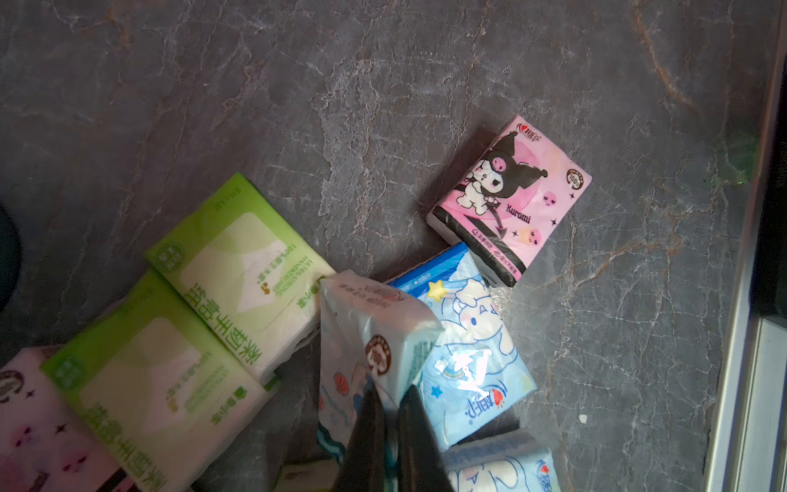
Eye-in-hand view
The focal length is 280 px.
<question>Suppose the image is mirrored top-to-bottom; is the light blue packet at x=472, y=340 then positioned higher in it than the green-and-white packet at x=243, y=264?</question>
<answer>Yes</answer>
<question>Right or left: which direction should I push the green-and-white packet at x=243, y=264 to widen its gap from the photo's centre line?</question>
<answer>Left</answer>
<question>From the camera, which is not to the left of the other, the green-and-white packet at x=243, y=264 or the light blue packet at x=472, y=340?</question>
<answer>The light blue packet</answer>
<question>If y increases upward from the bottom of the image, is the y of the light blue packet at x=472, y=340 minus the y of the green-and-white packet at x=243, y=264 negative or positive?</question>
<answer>Negative</answer>
